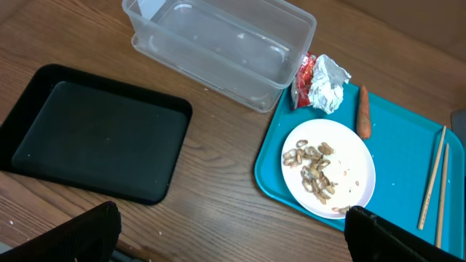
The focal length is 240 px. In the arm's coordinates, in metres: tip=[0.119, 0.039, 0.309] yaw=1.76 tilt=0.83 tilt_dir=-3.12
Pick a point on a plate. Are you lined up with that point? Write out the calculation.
Plate: at (350, 170)
Spot straight below the gripper: (196, 218)
Gap right in the picture: about 0.285 m
Gap up in the picture: about 0.088 m
Picture right, in the arm's axes = (cos(yaw), sin(yaw)) = (cos(1.76), sin(1.76)) = (-0.188, 0.982)
Picture up, in the arm's axes = (-sin(yaw), cos(yaw)) = (-0.982, -0.188)
Move = gap right * picture right + gap up * picture up = 0.285 * (-0.188, 0.982) + 0.088 * (-0.982, -0.188) = (-0.140, 0.263) m
New position = tip + move = (0.119, 0.039) + (-0.140, 0.263) = (-0.021, 0.302) m
Length of the move = sqrt((-0.140)^2 + 0.263^2) = 0.298 m
Lined up (within 0.02 m)? 0.298 >= 0.02, so no
